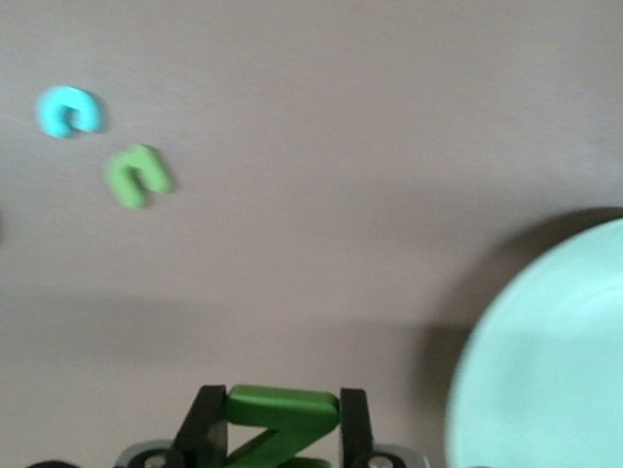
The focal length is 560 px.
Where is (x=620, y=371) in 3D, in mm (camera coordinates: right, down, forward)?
(151, 68, 272)

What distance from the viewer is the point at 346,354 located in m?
0.278

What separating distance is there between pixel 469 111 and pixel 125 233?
0.573ft

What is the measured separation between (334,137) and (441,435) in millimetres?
158

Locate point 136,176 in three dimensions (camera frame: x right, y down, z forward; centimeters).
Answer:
(-8.4, -2.7, 26.8)

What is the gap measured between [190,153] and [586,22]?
19.6cm

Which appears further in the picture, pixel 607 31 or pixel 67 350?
pixel 67 350

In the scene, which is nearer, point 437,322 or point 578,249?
point 578,249

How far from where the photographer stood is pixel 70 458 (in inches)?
11.28

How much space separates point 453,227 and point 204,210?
120 millimetres

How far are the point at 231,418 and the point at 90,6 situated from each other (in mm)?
205

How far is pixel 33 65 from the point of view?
263 millimetres

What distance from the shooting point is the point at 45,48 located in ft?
0.860

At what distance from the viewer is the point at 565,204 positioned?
26.8cm

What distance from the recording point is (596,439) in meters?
0.276

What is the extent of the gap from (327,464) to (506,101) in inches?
7.24

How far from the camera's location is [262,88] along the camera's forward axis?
0.263 meters

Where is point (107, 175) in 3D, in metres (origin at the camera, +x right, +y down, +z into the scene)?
(-0.098, -0.028, 0.269)

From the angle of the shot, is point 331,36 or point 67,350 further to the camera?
point 67,350

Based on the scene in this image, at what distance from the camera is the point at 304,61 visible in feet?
0.856

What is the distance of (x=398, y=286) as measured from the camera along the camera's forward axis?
0.898 feet
